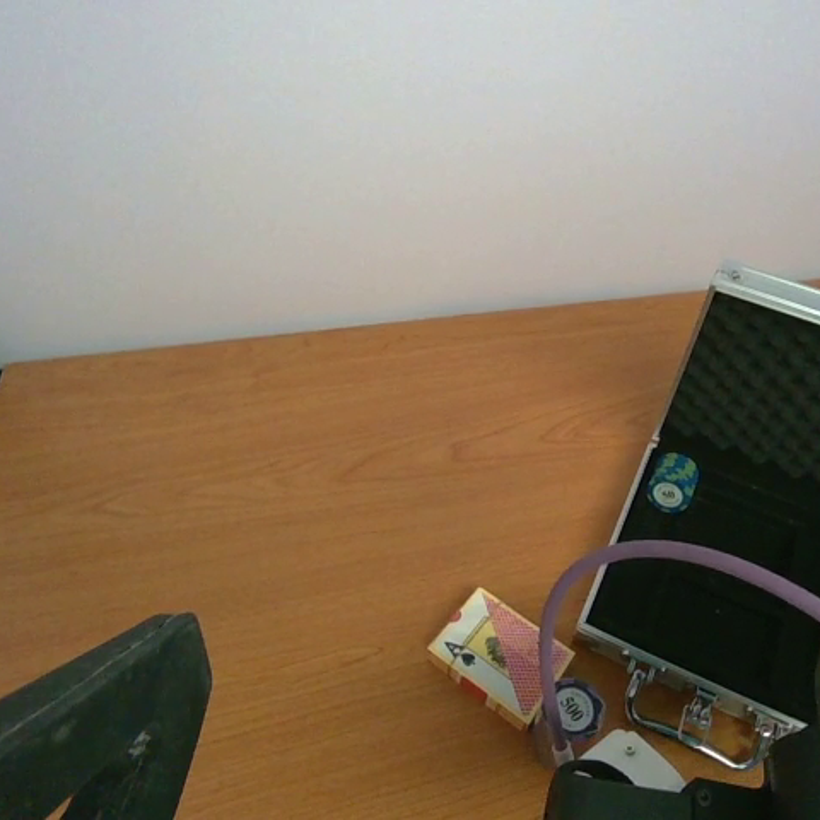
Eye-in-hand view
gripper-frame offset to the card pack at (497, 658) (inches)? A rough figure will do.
left: 0 in; down: 12 in; forward: 12 in
